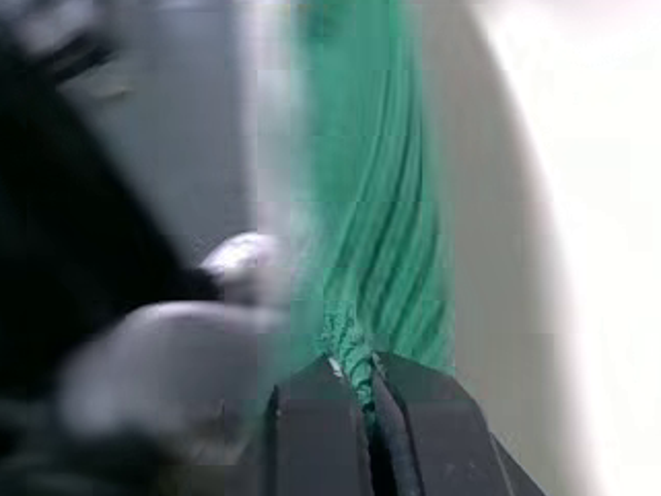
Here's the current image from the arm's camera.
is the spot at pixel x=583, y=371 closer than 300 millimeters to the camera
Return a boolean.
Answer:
true
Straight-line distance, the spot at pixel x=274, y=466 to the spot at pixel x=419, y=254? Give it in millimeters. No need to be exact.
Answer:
61 millimeters
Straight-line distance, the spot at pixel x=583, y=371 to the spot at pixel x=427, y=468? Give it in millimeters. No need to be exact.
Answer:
96 millimeters
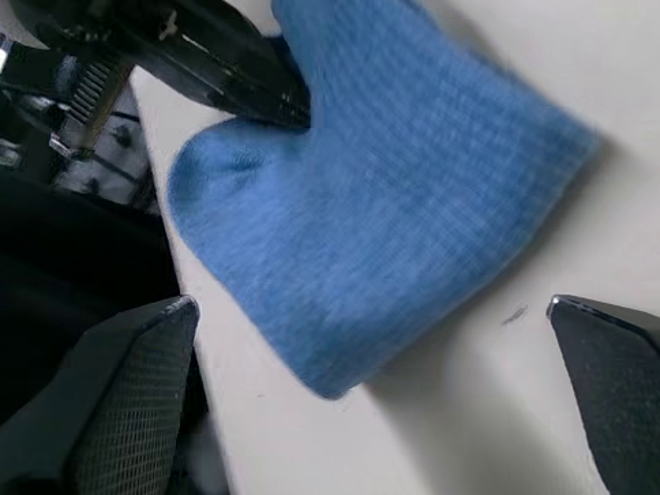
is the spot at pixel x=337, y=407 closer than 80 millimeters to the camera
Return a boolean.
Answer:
false
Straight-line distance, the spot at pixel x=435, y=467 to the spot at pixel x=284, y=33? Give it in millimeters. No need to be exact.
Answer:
131 millimeters
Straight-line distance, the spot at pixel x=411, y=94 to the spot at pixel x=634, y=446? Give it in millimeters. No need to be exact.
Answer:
83 millimeters
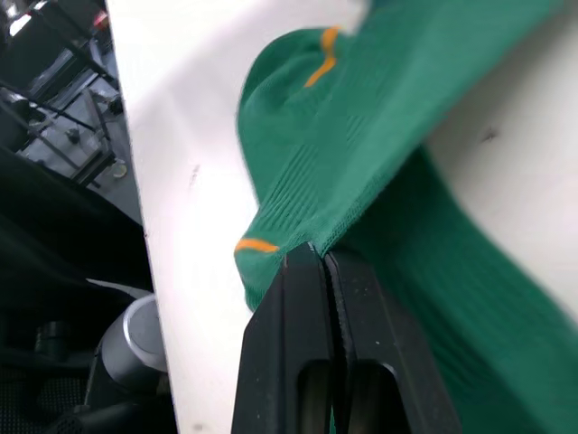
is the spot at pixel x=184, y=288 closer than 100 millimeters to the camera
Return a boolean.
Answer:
false
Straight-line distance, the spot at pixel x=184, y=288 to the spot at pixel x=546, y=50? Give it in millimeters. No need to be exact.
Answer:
193 millimeters
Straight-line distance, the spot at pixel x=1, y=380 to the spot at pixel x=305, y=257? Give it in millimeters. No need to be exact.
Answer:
458 millimeters
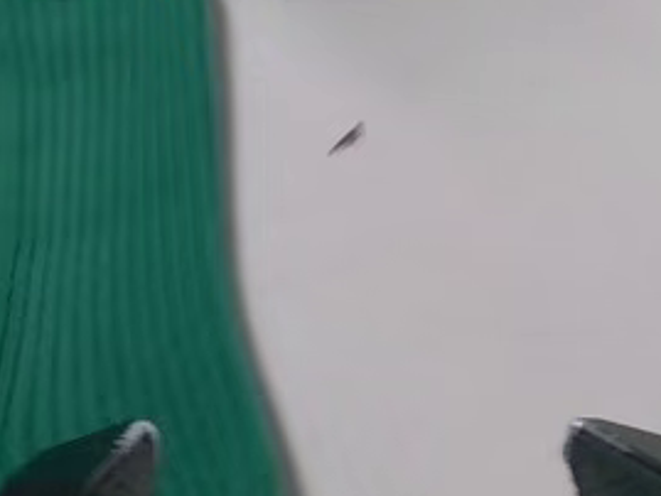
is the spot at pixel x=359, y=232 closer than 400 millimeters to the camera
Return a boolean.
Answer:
true
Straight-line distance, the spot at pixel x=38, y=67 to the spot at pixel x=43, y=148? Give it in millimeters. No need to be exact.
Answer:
25 millimeters
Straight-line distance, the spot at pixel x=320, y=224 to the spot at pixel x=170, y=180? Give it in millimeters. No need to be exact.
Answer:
28 millimeters
